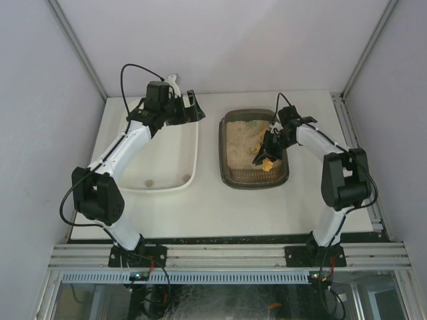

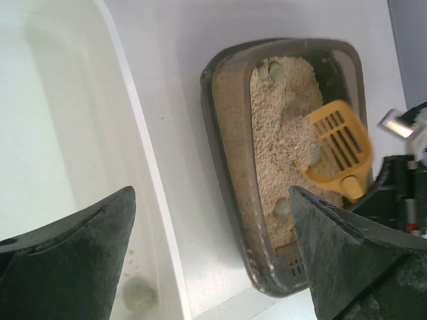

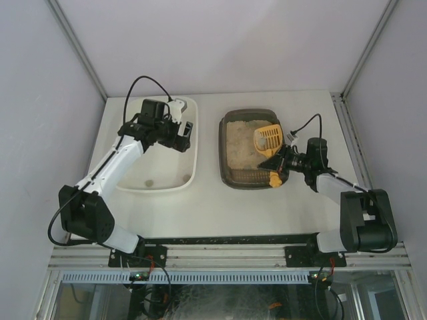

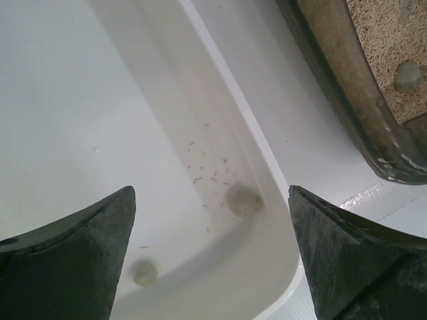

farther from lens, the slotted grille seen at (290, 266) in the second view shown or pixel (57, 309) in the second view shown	the slotted grille seen at (290, 266) in the second view shown
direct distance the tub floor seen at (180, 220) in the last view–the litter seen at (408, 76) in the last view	0.318 m
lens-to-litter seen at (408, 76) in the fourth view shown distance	0.298 m
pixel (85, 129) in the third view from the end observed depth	0.314 m
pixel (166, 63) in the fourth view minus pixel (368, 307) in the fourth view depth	0.227 m
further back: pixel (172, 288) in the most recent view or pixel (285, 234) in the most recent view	pixel (172, 288) in the most recent view
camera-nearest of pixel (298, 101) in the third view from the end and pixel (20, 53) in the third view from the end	pixel (20, 53) in the third view from the end
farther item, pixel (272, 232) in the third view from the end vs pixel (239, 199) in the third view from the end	pixel (272, 232) in the third view from the end
